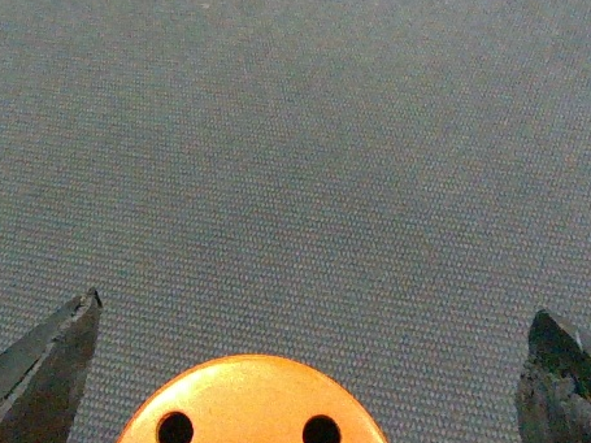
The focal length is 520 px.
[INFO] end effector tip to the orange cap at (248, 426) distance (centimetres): 3
